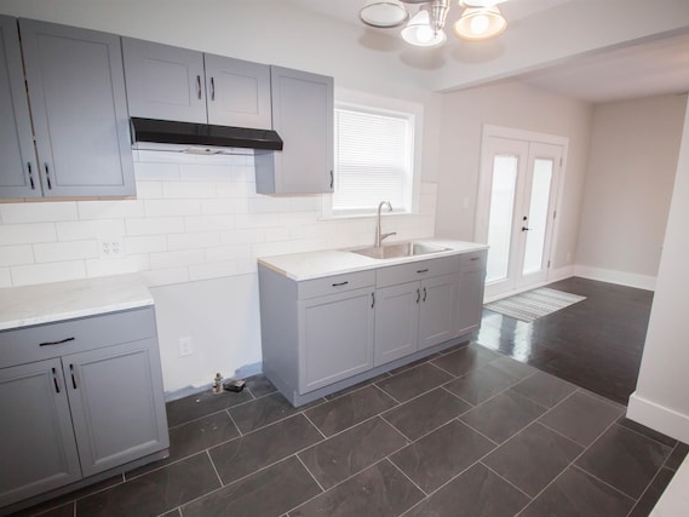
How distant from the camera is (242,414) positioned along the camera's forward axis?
2.37 meters

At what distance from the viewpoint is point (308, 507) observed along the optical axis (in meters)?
1.69

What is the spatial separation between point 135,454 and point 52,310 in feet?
2.81

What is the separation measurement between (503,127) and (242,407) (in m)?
4.11

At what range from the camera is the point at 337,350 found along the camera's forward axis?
248 centimetres

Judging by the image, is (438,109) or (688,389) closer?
(688,389)

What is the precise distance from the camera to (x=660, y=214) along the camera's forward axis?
204 inches

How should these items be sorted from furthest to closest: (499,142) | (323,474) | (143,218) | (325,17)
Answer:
(499,142) → (325,17) → (143,218) → (323,474)

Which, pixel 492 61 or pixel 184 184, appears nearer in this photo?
pixel 184 184

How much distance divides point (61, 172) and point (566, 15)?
3.26 m

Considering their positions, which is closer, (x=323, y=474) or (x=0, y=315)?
(x=0, y=315)

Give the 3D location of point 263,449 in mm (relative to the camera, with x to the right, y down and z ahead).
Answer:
(-467, 1105, 2066)

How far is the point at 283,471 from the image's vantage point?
191 centimetres

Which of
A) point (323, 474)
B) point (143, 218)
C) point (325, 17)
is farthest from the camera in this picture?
point (325, 17)

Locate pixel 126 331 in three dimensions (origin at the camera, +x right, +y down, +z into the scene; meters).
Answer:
(-1.07, 0.36, 1.75)

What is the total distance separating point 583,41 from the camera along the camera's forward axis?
240 centimetres

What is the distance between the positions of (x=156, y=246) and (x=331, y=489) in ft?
5.81

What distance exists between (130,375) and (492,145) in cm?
421

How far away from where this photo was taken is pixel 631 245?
5.49 m

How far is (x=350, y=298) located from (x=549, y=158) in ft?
13.8

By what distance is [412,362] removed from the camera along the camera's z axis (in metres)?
3.06

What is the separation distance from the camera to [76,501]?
1.74 meters

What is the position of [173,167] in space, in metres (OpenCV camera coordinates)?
(-1.10, -0.58, 2.31)
